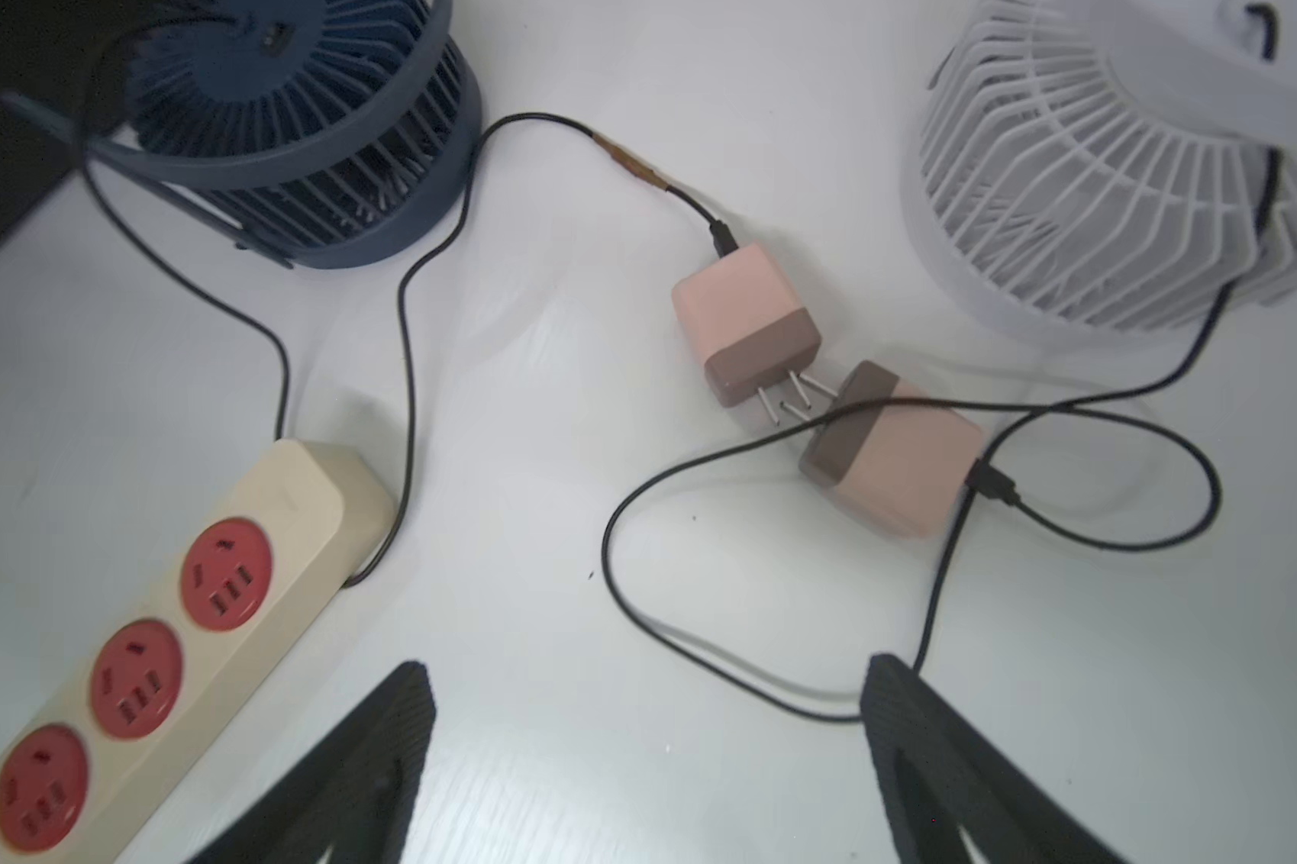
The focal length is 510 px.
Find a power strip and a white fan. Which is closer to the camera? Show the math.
Power strip: pixel (113, 741), depth ~ 18.5 cm
White fan: pixel (1111, 108), depth ~ 14.5 cm
Compare the depths: 14.5 < 18.5
Closer: white fan
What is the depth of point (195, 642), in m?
0.19
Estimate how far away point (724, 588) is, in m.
0.19
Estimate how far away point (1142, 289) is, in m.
0.16
